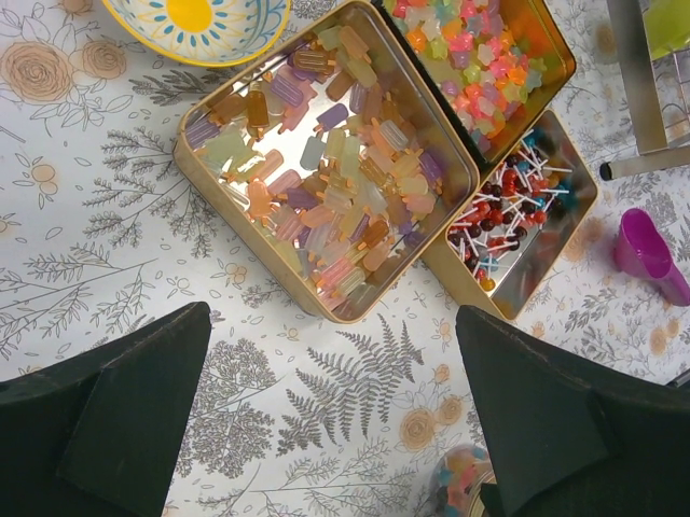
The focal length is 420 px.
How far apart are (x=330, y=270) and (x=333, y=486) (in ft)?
0.61

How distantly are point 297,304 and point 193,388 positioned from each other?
0.21 m

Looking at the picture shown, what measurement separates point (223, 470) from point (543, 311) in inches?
14.60

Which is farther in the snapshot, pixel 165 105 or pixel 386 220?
pixel 386 220

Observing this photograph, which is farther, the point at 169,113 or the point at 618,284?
the point at 618,284

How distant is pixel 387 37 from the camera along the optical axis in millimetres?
326

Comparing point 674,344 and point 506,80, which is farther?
point 674,344

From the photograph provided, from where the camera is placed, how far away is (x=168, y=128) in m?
0.30

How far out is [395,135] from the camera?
1.199 ft

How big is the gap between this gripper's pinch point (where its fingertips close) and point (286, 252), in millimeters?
180

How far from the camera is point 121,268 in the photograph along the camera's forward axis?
0.29m

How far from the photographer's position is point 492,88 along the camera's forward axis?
0.42m

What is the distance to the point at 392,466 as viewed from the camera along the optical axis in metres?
0.39

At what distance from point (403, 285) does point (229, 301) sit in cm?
16.1

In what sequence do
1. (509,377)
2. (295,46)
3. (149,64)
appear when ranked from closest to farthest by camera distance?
(509,377)
(149,64)
(295,46)

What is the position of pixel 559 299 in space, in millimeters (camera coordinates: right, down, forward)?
(258, 43, 486)

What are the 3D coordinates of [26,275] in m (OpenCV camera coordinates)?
(-0.198, 0.008, 0.267)

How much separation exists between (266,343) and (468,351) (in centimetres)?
22.4

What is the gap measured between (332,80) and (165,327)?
0.29 meters

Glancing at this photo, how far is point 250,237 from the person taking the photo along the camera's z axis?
30.3 centimetres

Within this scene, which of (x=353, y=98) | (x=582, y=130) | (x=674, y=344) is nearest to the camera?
(x=353, y=98)

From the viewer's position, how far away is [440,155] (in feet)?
1.24

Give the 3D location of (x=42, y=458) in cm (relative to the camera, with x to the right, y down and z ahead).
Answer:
(-4.6, 3.1, 6.6)

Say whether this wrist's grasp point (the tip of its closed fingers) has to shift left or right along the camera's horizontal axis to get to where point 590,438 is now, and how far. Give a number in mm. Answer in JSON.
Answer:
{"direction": "right", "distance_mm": 45}

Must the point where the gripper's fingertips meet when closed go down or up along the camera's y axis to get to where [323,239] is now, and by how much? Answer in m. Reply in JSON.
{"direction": "up", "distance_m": 0.036}

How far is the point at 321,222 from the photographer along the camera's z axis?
339 millimetres

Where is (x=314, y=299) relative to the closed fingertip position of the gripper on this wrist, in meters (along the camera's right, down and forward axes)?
(-0.014, 0.008, 0.150)
